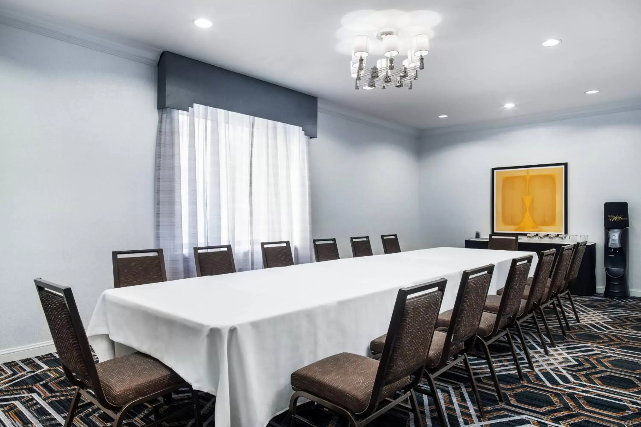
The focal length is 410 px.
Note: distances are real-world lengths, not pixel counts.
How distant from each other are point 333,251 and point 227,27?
99.4 inches

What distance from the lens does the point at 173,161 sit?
4230 mm

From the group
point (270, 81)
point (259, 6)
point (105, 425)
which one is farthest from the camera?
point (270, 81)

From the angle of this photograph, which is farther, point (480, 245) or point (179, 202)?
point (480, 245)

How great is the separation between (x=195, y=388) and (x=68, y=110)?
305cm

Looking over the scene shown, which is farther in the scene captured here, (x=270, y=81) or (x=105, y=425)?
(x=270, y=81)

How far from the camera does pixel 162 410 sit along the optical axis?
250cm

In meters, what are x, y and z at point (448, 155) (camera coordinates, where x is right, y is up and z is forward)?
(2.49, 1.13, 8.06)

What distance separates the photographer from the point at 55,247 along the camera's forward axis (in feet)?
11.8

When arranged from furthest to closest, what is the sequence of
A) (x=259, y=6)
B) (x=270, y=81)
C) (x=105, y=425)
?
(x=270, y=81), (x=259, y=6), (x=105, y=425)

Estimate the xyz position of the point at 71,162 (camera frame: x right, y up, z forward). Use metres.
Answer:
(-2.21, 0.45, 3.68)

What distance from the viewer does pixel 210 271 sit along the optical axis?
3.53m

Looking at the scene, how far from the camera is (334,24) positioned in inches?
141

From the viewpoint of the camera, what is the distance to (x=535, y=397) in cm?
270

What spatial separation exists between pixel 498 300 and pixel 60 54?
435 centimetres

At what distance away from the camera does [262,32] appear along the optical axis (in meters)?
3.76

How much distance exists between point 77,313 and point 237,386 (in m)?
0.72

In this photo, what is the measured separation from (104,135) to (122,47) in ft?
2.86

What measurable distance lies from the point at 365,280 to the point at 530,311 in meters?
1.98

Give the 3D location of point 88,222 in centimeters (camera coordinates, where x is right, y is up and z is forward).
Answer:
(-211, -8, 378)

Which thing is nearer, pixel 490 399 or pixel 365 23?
pixel 490 399

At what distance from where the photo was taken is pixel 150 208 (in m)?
4.18

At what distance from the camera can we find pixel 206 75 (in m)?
4.52
